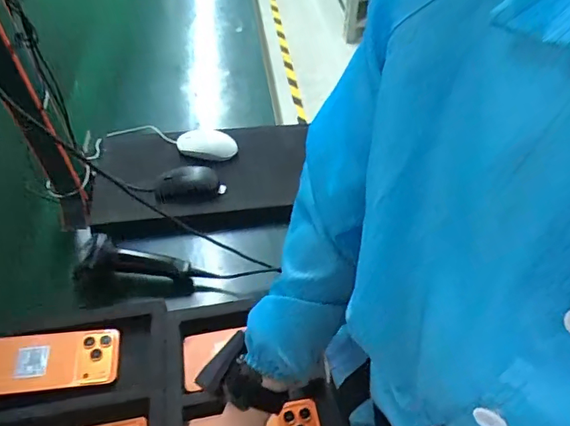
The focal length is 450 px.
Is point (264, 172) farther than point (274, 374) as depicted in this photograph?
Yes

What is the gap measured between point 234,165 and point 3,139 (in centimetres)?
35.2

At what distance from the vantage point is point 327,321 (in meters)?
0.43

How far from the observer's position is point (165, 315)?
0.65 metres

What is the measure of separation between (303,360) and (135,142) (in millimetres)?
583

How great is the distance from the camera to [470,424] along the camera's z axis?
0.29m

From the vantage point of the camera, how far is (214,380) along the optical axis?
46.7 cm

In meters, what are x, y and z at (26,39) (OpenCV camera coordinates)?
(-0.339, -0.229, 0.603)

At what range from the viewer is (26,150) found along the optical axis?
66.4 cm

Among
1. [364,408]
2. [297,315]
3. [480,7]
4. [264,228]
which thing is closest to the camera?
[480,7]

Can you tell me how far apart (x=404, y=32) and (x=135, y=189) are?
0.63m

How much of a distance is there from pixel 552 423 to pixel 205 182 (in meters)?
0.63

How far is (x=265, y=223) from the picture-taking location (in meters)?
0.80

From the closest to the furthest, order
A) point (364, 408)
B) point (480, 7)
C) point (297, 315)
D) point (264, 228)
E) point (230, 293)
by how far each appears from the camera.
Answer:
point (480, 7) → point (297, 315) → point (364, 408) → point (230, 293) → point (264, 228)

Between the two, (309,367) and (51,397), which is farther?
(51,397)

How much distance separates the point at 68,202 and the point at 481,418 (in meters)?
0.69

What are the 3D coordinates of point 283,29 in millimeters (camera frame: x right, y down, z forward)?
(-7, -1013, 2475)

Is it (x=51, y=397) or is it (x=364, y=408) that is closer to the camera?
(x=364, y=408)

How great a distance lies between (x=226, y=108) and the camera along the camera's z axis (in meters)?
1.10

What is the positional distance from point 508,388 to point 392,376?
5.66 inches

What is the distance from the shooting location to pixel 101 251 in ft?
2.17

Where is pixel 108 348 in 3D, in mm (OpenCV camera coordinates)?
(-236, 182, 616)

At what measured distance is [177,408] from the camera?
56.6cm
